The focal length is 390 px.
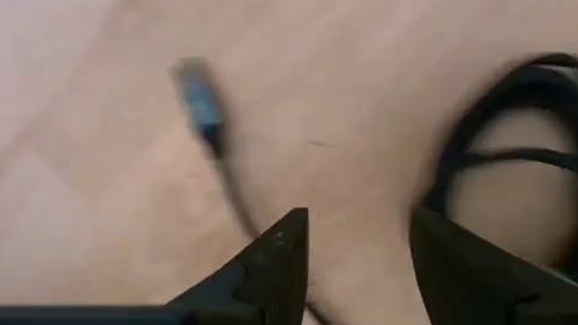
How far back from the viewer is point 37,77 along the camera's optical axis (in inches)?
7.21

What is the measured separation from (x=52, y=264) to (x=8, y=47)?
103 mm

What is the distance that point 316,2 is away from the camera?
14.8 centimetres

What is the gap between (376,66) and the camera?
145 mm

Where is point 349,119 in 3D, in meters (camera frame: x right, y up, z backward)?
(0.024, 0.017, -0.149)

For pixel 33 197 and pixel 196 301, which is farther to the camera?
pixel 33 197

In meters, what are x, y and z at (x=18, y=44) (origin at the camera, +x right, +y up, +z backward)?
(-0.122, 0.054, -0.184)

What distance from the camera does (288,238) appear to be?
0.276ft

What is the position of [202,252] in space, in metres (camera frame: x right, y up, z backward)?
(-0.037, -0.039, -0.171)

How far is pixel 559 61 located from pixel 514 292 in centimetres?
10.8

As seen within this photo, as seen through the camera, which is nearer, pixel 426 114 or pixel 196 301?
pixel 196 301

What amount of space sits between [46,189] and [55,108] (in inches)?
1.50

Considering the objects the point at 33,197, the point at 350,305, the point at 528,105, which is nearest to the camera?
the point at 528,105

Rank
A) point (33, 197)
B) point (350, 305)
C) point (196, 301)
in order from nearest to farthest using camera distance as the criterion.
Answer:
point (196, 301) → point (350, 305) → point (33, 197)

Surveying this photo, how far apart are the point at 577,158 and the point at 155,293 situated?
0.595ft

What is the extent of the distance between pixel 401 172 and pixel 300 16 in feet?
0.237

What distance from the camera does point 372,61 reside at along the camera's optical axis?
14.5 cm

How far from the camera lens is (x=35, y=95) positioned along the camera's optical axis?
184 mm

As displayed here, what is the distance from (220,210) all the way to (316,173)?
0.147 feet

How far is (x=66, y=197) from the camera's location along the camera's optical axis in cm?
18.6

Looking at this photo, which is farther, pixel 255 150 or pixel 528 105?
pixel 255 150

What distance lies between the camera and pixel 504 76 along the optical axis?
0.133 metres

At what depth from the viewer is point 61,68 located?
180 mm
